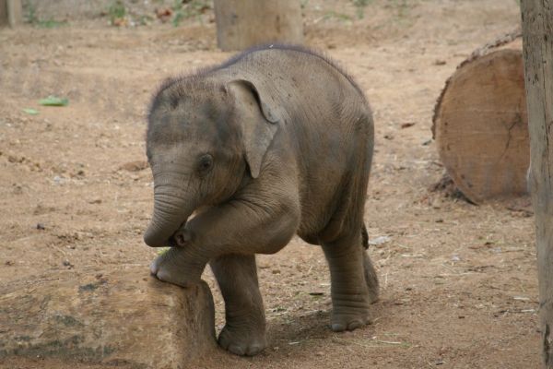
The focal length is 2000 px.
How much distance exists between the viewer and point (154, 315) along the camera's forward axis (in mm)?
9414

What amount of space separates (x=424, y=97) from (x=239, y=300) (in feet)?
42.1

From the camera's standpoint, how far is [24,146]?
20062 mm

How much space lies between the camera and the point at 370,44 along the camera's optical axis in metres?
29.0

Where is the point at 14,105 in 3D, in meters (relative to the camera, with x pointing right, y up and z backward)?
(-2.95, 0.89, -22.55)

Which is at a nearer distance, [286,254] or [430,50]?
[286,254]

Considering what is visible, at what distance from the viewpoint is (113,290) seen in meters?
9.66

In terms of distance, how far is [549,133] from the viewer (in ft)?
25.9

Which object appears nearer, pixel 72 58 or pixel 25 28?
pixel 72 58

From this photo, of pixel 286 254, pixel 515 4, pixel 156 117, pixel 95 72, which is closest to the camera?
pixel 156 117

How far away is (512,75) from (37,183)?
4742 millimetres

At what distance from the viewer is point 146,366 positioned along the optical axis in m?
9.16

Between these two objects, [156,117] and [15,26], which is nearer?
[156,117]

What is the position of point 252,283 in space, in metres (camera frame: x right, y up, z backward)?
(-0.12, -0.52, -10.50)

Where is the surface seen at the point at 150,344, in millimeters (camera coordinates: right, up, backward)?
(-581, -739, -9266)

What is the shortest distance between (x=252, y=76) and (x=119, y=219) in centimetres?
634

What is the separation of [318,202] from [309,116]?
51 centimetres

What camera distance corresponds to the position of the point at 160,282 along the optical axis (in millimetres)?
9781

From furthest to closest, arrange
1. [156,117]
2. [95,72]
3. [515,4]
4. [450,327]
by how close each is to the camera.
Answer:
[515,4] > [95,72] > [450,327] > [156,117]

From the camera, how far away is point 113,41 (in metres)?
29.9

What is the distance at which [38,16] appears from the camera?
1357 inches

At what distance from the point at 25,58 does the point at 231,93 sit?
17.2m

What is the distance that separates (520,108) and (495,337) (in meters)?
5.60
